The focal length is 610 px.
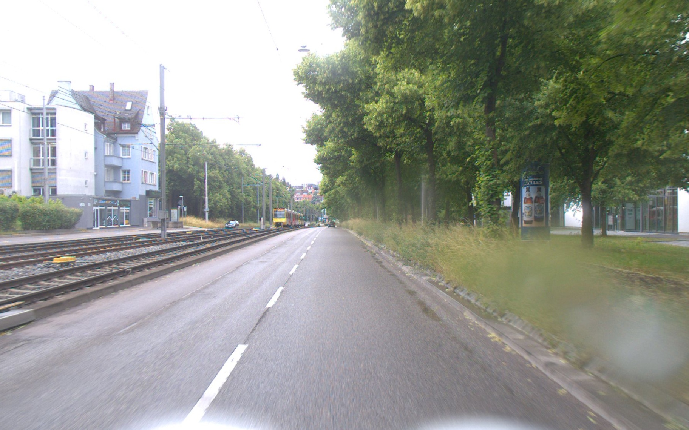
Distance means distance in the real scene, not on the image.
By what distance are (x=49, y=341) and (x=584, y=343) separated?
5954mm

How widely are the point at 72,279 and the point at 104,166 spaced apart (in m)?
65.9

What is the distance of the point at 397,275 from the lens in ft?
51.7

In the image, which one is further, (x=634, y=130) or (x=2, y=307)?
(x=634, y=130)

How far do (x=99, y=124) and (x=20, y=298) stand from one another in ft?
236

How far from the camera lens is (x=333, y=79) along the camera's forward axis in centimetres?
2273

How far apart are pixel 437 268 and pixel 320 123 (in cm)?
2078

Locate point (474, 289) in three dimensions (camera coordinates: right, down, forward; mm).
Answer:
(2332, 1279, 10913)

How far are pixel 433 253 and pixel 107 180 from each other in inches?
2707

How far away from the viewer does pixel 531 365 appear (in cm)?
608

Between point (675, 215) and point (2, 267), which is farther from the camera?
point (675, 215)

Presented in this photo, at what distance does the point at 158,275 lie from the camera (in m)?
14.5

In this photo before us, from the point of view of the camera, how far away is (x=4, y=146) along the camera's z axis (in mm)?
63615

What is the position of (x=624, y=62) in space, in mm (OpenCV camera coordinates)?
(7654, -3973, 16627)

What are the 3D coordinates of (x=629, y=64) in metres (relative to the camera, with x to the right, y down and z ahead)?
(7.79, -3.93, 16.65)

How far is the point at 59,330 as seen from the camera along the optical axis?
25.5 feet

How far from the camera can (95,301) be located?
10376 millimetres

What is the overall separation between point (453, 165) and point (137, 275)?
83.7ft

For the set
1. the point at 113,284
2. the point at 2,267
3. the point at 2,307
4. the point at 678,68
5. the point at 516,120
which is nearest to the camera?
the point at 2,307

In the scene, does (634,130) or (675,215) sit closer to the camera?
(634,130)

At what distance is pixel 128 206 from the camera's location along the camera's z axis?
74226mm

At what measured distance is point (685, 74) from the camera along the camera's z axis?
13.3 meters

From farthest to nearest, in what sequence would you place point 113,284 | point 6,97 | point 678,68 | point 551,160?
point 6,97 > point 551,160 > point 678,68 > point 113,284
